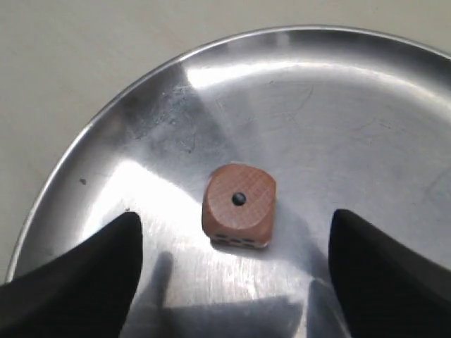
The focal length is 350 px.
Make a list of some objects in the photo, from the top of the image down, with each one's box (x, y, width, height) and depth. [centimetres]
round metal plate: [8, 27, 443, 310], 17.5 cm
brown wooden die: [202, 163, 74, 85], 13.4 cm

